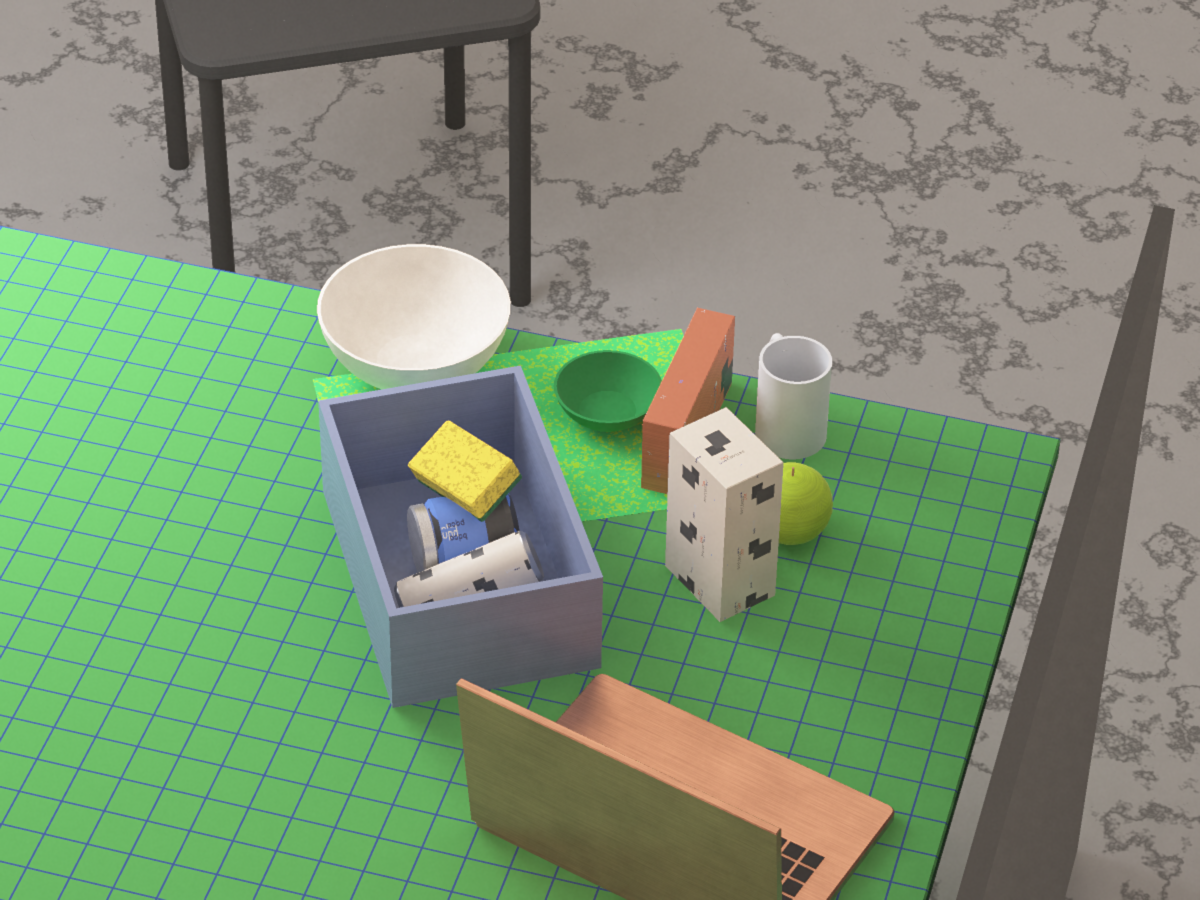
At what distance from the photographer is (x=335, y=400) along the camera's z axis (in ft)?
11.672

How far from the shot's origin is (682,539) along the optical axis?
3514 mm

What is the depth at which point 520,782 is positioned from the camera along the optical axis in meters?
3.226

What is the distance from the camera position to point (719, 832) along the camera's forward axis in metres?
3.100

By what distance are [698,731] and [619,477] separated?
357 millimetres

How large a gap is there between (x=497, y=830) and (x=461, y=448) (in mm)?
403

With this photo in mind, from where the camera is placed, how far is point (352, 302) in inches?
149.17

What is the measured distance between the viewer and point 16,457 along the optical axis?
367.0 centimetres

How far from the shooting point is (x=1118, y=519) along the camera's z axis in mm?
3614

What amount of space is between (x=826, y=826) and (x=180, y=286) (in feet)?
3.224

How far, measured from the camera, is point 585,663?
3458 mm

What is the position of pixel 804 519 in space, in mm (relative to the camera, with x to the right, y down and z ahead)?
(195, 66, 3545)

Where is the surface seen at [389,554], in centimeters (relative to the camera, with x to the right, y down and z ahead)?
(-20.2, 10.0, 357.1)

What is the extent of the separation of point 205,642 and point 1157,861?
1.198 meters

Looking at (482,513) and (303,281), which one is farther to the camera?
(303,281)

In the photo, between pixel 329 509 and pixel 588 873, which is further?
pixel 329 509

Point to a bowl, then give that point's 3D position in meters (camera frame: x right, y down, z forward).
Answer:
[606, 389], at (0.007, -0.061, 3.747)

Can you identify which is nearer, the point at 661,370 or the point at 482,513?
the point at 482,513
